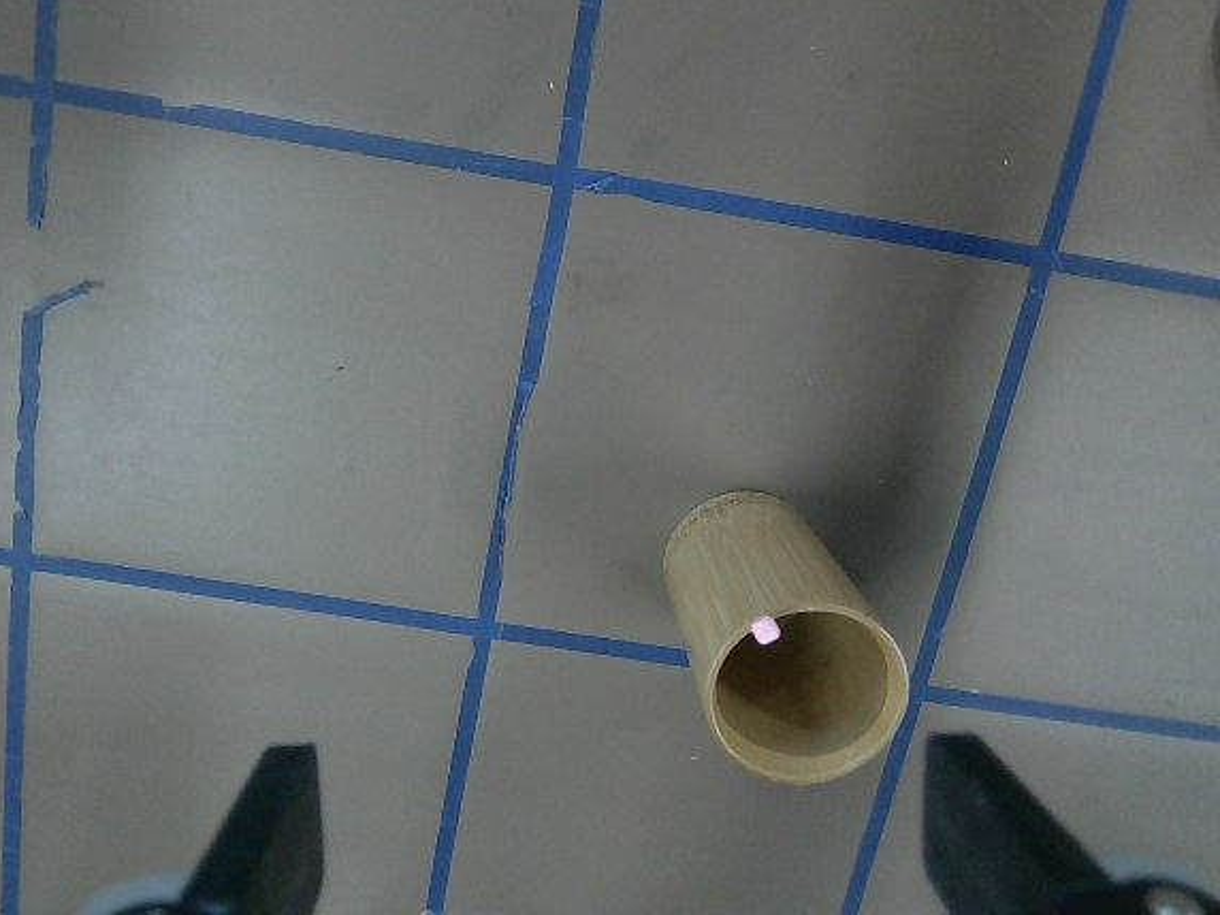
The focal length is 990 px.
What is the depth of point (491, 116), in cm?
46.1
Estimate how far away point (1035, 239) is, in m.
0.477
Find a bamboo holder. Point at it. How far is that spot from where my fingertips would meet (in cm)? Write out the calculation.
Where the fingertips would meet: pixel (614, 760), depth ~ 16.0 cm
Bamboo holder: pixel (805, 707), depth ~ 44.6 cm
Ahead = object depth - fingertip depth = 44.6 - 16.0 = 28.6 cm
Right of the fingertips ~ 10.6 cm
Down from the fingertips ~ 7.9 cm
Distance = sqrt(ahead**2 + right**2 + down**2) = sqrt(28.6**2 + 10.6**2 + 7.9**2) = 31.5 cm
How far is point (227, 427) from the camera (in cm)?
49.9
